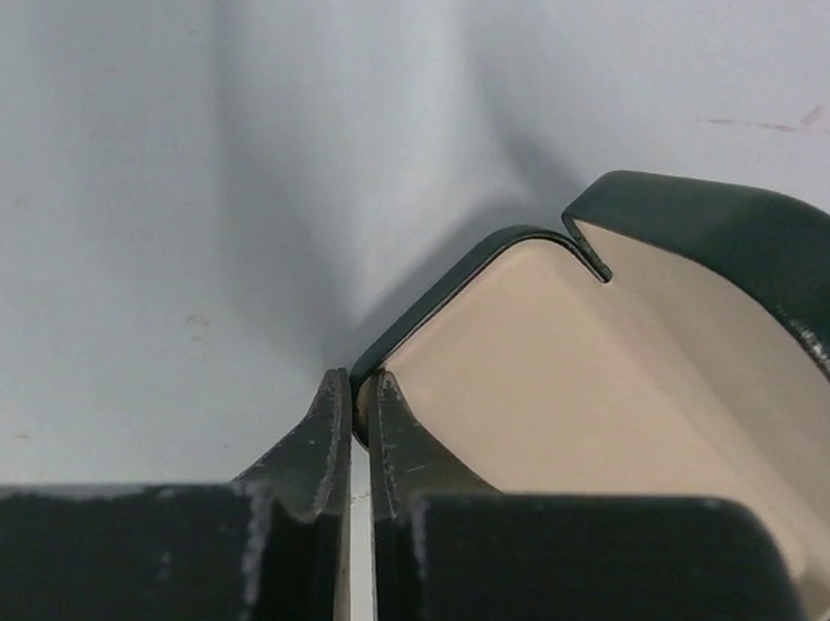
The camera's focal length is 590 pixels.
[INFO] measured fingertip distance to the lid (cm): 7.6
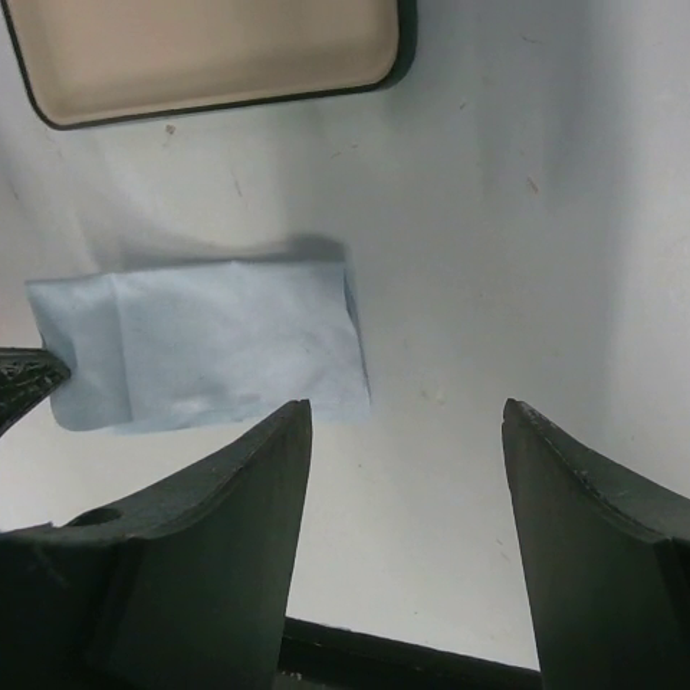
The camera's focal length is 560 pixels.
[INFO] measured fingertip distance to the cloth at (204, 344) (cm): 13.6
